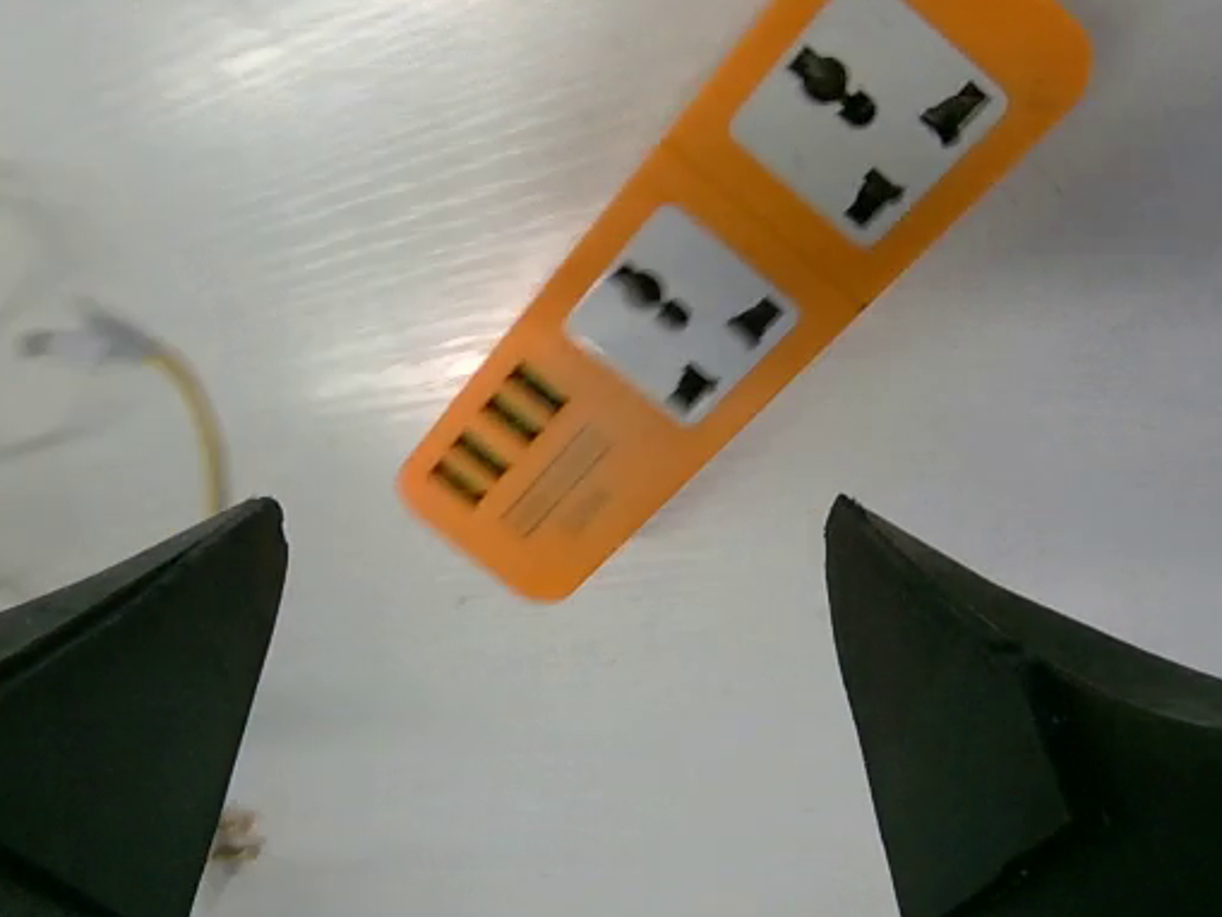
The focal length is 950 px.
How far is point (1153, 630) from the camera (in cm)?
21.6
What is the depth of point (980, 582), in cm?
10.8
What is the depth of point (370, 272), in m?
0.23
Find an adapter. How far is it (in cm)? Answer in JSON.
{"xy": [913, 63], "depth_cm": 15.2}
